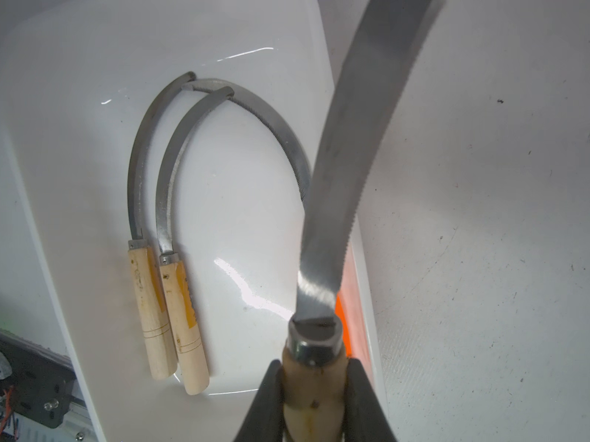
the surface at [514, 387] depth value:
231 mm.
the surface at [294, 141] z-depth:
223 mm.
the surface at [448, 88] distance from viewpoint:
211 mm.
